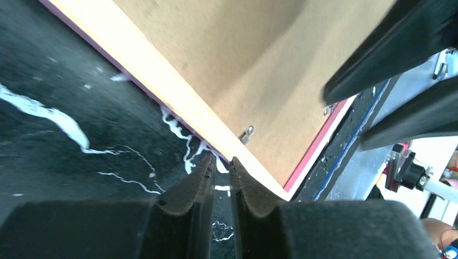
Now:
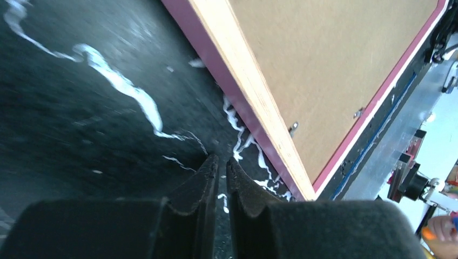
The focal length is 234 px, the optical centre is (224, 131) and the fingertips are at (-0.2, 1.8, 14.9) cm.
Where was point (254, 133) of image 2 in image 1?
[204, 140]
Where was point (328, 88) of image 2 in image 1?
[287, 89]
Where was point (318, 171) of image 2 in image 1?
[290, 171]
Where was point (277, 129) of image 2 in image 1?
[223, 136]
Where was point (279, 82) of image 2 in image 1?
[220, 88]
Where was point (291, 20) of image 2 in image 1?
[222, 25]
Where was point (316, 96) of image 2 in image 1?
[270, 97]
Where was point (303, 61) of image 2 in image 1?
[247, 65]
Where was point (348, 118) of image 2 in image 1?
[317, 116]
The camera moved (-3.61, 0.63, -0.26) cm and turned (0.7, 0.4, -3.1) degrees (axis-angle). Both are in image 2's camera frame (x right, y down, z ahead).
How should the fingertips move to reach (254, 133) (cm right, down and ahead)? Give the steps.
Same point in image 1: (204, 140)
Lens distortion: small
Corrected for the turn = (204, 140) rotated by (-0.7, -0.4, 3.1) degrees = (202, 142)
Parallax in x = 202 - 254 = -52 px
Pixels from centre = 202 - 224 = -22 px
Depth = (focal length · move right - pixels from centre · move ahead) / parallax = (234 · (-3.61) - (-22) · (-0.26)) / (-52) = (-844.74 - 5.72) / (-52) = -850.46 / (-52) = 16.4 cm
Right of the camera = (x - centre x) · depth / focal length = (254 - 224) · 16.4 / 234 = 2.1 cm
Down from the camera = (y - centre y) · depth / focal length = (133 - 131) · 16.4 / 234 = 0.1 cm
From the fingertips = (right, down, depth) - fingertips = (2.1, 0.1, 16.4) - (-0.2, 1.8, 14.9) = (2.3, -1.7, 1.5) cm
Between the fingers? no
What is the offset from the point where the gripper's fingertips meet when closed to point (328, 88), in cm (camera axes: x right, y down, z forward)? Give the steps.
Same point in image 1: (287, 89)
Lens distortion: small
Corrected for the turn = (287, 89) rotated by (-0.7, -0.4, 3.1) degrees = (287, 95)
Parallax in x = 287 - 328 = -41 px
Pixels from centre = 287 - 224 = 63 px
Depth = (focal length · move right - pixels from centre · move ahead) / parallax = (234 · (-3.61) - 63 · (-0.26)) / (-41) = (-844.74 - (-16.38)) / (-41) = -828.36 / (-41) = 20.2 cm
Right of the camera = (x - centre x) · depth / focal length = (328 - 224) · 20.2 / 234 = 9.0 cm
Down from the camera = (y - centre y) · depth / focal length = (88 - 131) · 20.2 / 234 = -3.7 cm
From the fingertips = (right, down, depth) - fingertips = (9.0, -3.7, 20.2) - (-0.2, 1.8, 14.9) = (9.2, -5.5, 5.3) cm
Between the fingers? no
